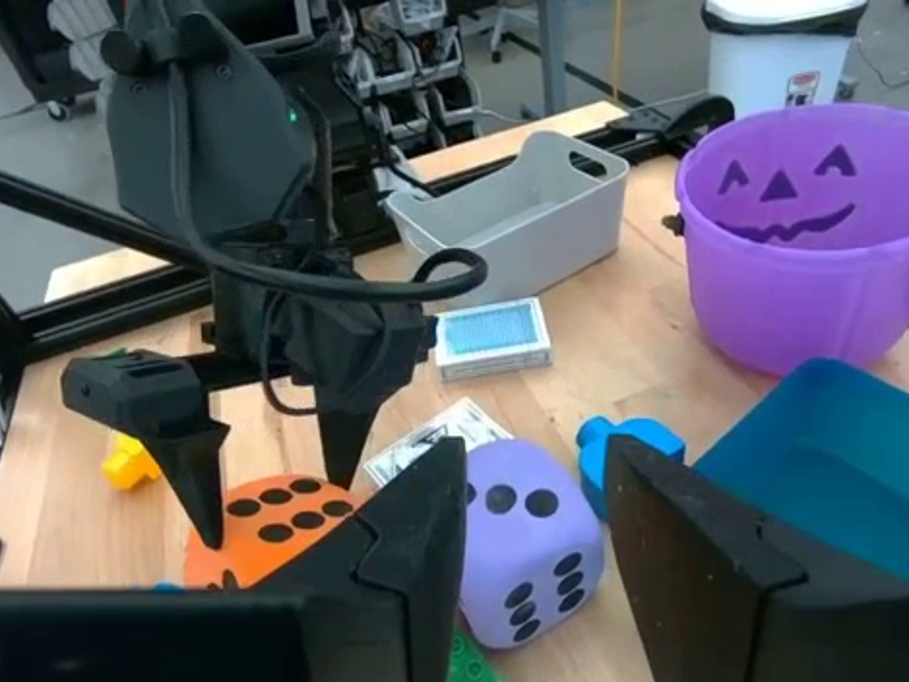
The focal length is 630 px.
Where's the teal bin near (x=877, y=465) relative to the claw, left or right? It's right for the teal bin near (x=877, y=465).
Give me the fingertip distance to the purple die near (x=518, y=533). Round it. My estimate: 21cm.
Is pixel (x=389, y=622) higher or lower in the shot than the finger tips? In the shot, pixel (x=389, y=622) appears lower than the finger tips.
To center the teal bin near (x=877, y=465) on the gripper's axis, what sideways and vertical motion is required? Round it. Move the gripper 24cm right and 14cm down.
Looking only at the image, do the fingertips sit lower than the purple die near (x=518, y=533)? No.
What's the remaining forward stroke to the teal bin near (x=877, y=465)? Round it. Around 23cm forward.
